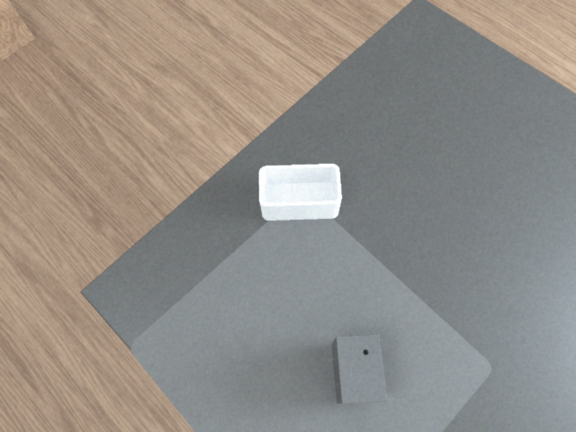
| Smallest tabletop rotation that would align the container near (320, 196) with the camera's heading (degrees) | 89 degrees |
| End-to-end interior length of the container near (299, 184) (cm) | 10cm |
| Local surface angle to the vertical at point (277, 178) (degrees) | 0 degrees |
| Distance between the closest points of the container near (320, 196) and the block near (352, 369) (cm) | 17cm |
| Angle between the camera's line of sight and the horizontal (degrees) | 68 degrees |
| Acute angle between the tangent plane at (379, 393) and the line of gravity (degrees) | 90 degrees |
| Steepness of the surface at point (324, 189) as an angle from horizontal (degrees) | 0 degrees |
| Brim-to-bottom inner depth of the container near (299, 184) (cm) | 5cm |
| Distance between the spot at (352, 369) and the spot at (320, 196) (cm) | 25cm |
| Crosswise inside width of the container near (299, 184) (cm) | 5cm |
